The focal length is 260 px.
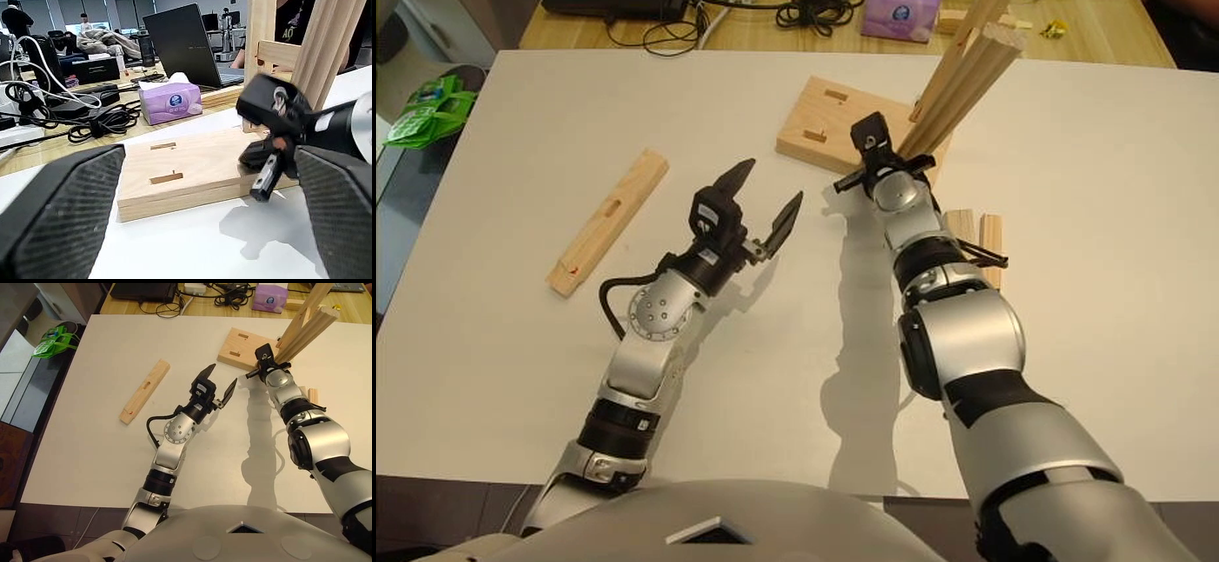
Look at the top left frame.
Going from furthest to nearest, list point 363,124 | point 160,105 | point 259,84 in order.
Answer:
point 160,105 → point 259,84 → point 363,124

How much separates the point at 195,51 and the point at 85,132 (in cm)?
41.1

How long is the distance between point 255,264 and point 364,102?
0.474 ft

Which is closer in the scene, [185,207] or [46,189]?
[46,189]

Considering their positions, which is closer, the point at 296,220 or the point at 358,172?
the point at 358,172

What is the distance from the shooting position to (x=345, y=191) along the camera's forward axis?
63mm

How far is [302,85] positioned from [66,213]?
0.233m

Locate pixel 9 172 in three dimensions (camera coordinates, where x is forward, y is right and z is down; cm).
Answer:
(46.2, -28.7, 5.5)

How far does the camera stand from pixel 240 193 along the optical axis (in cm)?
28.4

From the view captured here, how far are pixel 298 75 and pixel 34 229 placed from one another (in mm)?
243

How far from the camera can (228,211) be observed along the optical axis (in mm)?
270

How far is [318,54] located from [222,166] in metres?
0.152

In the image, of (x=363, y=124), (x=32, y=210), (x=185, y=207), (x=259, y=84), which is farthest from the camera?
(x=185, y=207)

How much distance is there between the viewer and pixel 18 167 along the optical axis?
0.478 m

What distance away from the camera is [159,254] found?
9.12 inches

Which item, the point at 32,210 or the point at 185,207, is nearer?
the point at 32,210

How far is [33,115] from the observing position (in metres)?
0.595

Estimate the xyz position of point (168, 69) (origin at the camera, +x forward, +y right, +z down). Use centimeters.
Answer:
(100.9, -6.2, -26.3)

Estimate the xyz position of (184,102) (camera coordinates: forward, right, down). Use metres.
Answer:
(0.573, -0.004, -0.079)

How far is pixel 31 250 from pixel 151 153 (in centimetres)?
30.9

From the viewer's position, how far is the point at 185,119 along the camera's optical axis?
577mm

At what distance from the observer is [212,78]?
2.625ft

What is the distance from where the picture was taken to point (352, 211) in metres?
0.060
